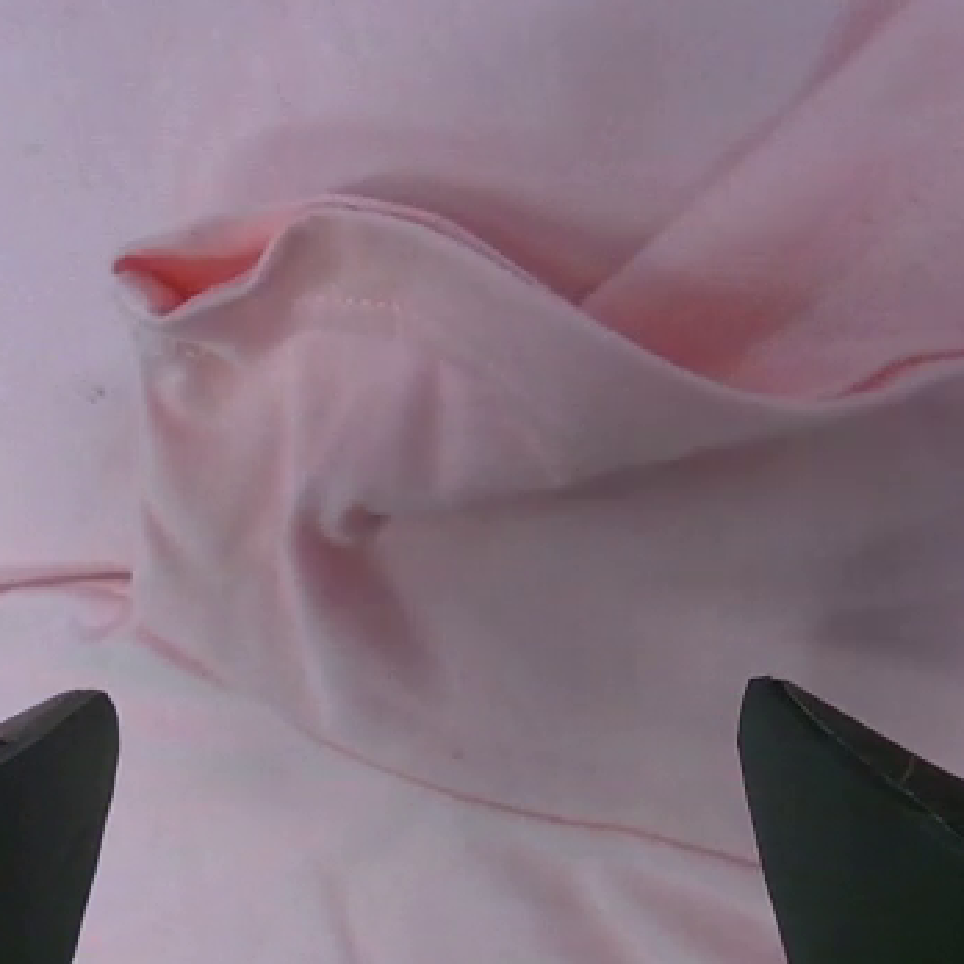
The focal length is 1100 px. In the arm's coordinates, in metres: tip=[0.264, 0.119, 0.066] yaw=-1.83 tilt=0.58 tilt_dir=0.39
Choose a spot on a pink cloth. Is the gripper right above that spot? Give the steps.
Pink cloth: at (818, 295)
Spot straight below the gripper: (511, 600)
Offset right in the picture: about 0.042 m
Offset up in the picture: about 0.052 m
Picture right, in the arm's axes = (cos(yaw), sin(yaw)) = (cos(-1.83), sin(-1.83)) = (-0.256, -0.967)
Picture up, in the arm's axes = (-sin(yaw), cos(yaw)) = (0.967, -0.256)
Move = offset right * picture right + offset up * picture up = 0.042 * (-0.256, -0.967) + 0.052 * (0.967, -0.256) = (0.040, -0.054) m
New position = tip + move = (0.264, 0.119) + (0.040, -0.054) = (0.304, 0.065) m
Length of the move = sqrt(0.040^2 + (-0.054)^2) = 0.067 m
Lined up (within 0.02 m)? 0.067 >= 0.02, so no
